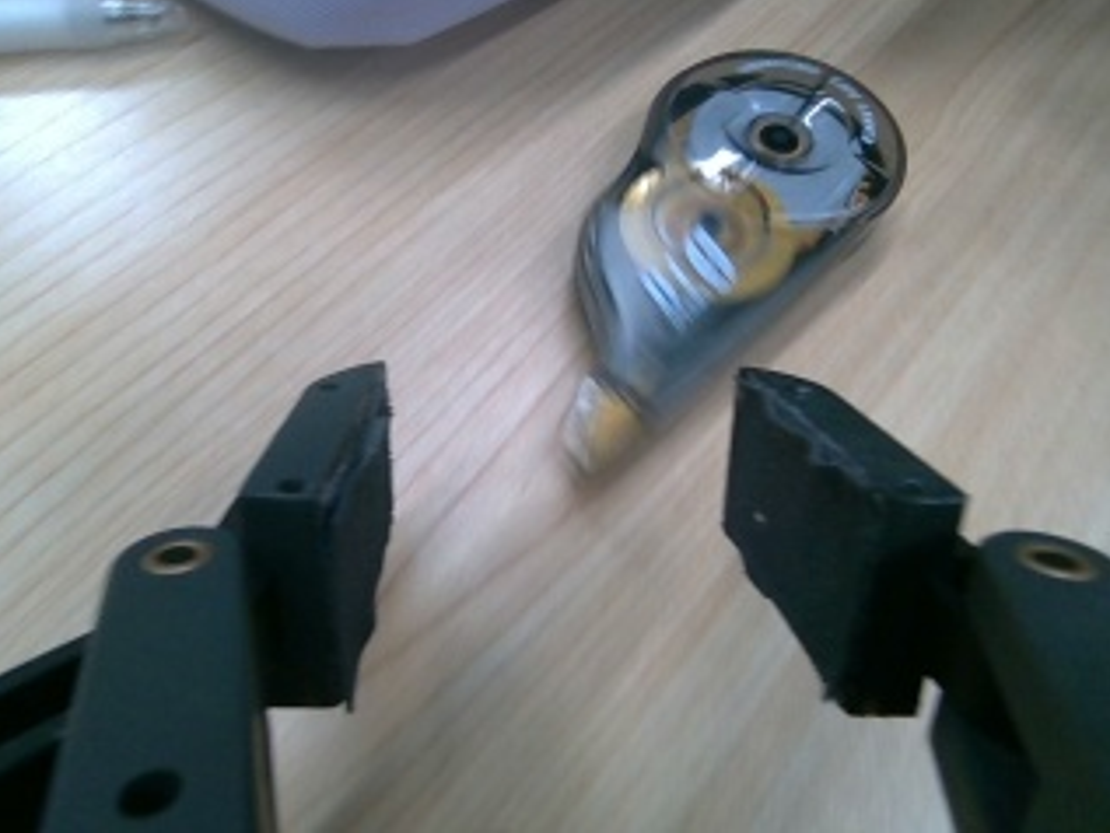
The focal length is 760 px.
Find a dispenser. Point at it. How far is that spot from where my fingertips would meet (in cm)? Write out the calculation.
Where the fingertips would meet: at (554, 426), depth: about 11.2 cm
Dispenser: at (726, 218), depth: about 13.3 cm
Forward = object depth - fingertip depth = 13.3 - 11.2 = 2.1 cm
Right of the fingertips: about 3.2 cm
Down from the fingertips: about -3.6 cm
Total distance = sqrt(forward^2 + right^2 + down^2) = sqrt(2.1^2 + 3.2^2 + (-3.6)^2) = 5.3 cm
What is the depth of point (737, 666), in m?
0.111
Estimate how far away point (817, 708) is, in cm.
10.9
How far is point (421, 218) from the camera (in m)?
0.150
